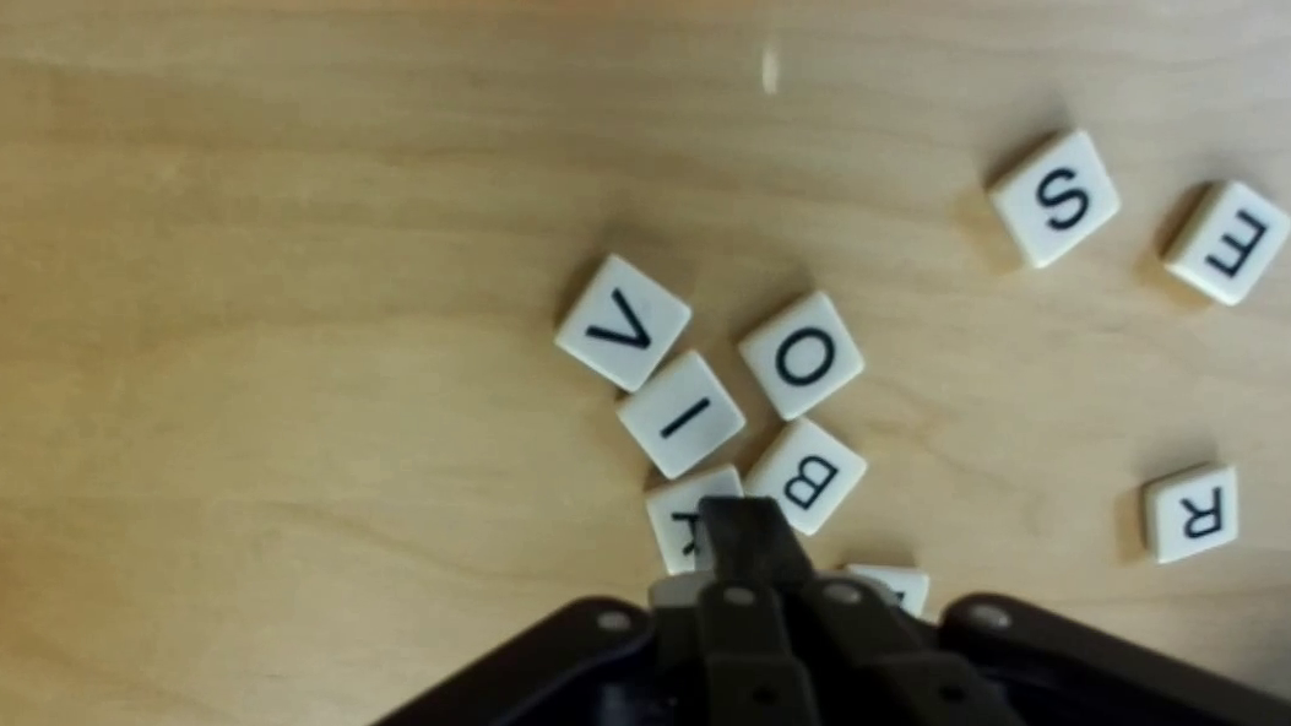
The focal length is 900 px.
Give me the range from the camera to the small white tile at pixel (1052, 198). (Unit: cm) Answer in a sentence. That's 16.3 centimeters.
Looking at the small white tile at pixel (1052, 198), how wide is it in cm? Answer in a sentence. That'd be about 2.0 centimeters.
